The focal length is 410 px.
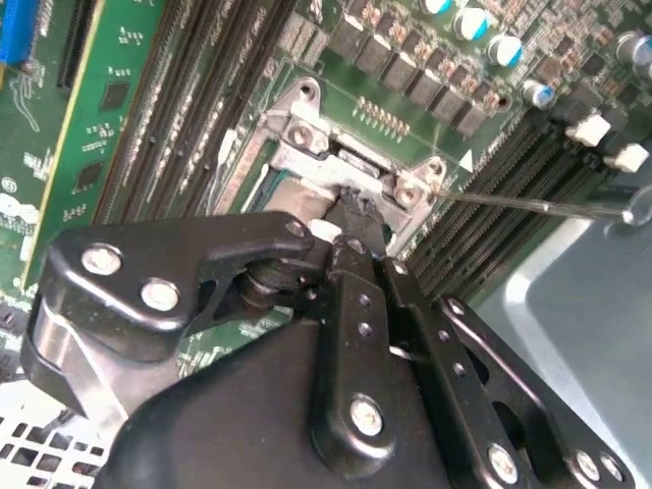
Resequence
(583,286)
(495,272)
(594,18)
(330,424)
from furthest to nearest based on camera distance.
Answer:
(495,272) → (583,286) → (594,18) → (330,424)

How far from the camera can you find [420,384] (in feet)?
0.28

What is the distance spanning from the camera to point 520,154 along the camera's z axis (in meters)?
0.15

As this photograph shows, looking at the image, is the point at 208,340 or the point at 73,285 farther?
the point at 208,340

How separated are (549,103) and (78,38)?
15.1 cm

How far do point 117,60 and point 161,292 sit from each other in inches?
3.14

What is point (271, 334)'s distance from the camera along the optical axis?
7.9cm

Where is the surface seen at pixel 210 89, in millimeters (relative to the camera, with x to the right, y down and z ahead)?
(-38, -52, 136)

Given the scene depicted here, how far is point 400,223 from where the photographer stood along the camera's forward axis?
0.16 metres

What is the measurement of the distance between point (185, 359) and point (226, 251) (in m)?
0.14

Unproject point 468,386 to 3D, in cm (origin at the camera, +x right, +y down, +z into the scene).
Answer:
(2.9, 2.9, 8.0)

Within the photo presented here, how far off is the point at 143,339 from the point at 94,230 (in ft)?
0.08

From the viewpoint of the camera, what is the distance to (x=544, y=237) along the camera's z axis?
0.17 meters

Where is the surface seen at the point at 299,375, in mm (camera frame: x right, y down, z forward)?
(-4, 24, 72)

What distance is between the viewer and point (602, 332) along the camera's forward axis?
0.14 metres

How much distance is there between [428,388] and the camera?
0.267 feet

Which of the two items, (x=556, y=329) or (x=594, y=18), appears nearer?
(x=594, y=18)

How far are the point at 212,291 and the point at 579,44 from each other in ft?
0.46

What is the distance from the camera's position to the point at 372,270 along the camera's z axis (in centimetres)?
11.5

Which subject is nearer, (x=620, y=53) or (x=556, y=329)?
(x=620, y=53)

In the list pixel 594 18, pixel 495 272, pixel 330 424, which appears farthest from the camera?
pixel 495 272

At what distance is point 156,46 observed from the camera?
127 millimetres

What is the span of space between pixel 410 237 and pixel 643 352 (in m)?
0.09
